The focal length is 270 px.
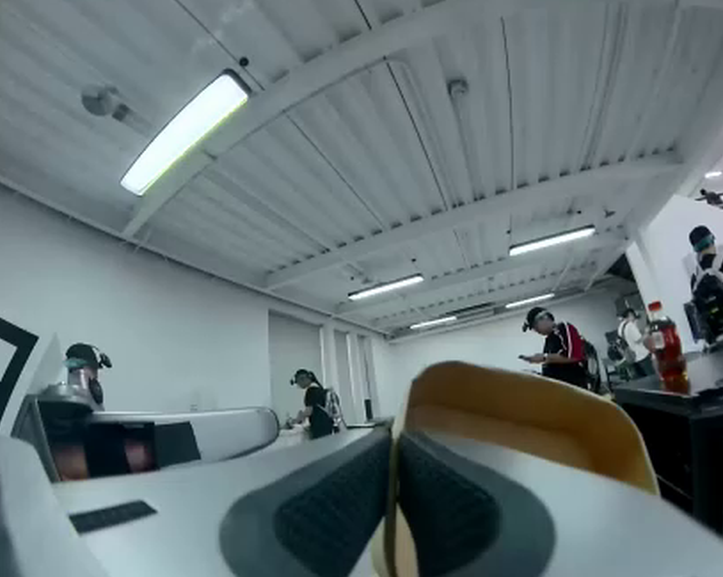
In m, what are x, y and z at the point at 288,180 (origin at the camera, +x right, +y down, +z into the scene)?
(-0.663, -0.968, 2.315)

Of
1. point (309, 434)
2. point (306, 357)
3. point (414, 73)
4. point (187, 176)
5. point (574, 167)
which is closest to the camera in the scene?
point (414, 73)

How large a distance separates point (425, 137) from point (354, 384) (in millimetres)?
5064

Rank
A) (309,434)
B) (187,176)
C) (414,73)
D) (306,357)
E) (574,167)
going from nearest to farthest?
(414,73) < (187,176) < (574,167) < (309,434) < (306,357)

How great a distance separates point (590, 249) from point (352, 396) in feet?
18.52

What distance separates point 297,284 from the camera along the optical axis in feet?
14.69

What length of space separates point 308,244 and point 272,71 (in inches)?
83.30

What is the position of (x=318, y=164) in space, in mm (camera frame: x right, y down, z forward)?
(-375, -1053, 2179)

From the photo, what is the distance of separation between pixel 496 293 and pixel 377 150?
4492 millimetres

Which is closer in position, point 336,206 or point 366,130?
point 366,130

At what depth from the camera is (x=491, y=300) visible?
547.7cm

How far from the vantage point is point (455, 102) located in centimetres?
167.5

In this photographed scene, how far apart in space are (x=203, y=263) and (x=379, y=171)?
2.39m

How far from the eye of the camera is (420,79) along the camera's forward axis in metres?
1.51

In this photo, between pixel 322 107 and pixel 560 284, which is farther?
pixel 560 284

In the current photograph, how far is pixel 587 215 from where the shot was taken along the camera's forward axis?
121.43 inches

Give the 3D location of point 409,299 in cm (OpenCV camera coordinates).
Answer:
(96.8, 21.6, 535.8)

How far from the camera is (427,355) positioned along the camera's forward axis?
6.28 m

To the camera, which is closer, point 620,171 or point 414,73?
point 414,73

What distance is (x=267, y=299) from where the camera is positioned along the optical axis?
14.184 feet

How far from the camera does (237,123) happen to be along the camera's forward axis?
5.017 feet

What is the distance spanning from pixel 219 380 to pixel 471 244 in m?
3.96

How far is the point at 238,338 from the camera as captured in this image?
362.7 cm
